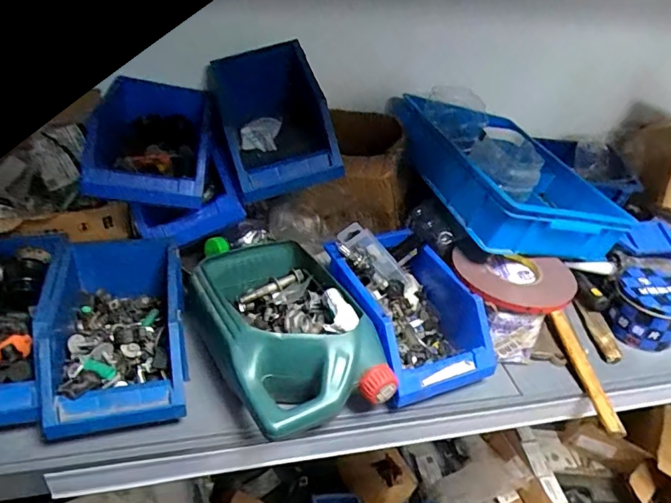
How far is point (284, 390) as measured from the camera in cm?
59.7

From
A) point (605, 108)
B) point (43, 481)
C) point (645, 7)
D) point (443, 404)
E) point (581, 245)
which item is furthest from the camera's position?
point (605, 108)

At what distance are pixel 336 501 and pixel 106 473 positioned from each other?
89.0cm

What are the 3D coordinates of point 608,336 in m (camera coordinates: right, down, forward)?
(0.424, 0.131, 0.768)

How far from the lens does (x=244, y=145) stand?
2.554ft

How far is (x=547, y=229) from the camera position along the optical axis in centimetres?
69.6

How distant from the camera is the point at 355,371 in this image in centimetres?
58.7

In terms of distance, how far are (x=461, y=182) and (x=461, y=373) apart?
285 millimetres

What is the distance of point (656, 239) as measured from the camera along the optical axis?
0.865m

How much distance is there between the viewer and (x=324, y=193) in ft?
2.474

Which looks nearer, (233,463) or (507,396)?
(233,463)

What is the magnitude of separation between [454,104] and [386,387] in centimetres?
64.0

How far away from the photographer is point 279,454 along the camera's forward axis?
619mm

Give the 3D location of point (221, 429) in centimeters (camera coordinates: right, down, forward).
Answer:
(-13.8, 21.4, 59.5)

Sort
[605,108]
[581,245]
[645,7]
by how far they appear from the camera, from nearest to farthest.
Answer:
[581,245]
[645,7]
[605,108]

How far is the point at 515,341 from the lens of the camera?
0.693 metres

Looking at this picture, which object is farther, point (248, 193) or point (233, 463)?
point (248, 193)

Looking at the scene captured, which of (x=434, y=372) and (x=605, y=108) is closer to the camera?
(x=434, y=372)

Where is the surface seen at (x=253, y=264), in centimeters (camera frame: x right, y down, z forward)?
(-12.0, 1.9, 72.9)

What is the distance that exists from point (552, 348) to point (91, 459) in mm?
644

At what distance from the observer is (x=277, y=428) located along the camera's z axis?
521 millimetres

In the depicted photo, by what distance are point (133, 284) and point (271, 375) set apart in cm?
29.2

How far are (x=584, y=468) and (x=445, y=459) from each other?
42.0cm
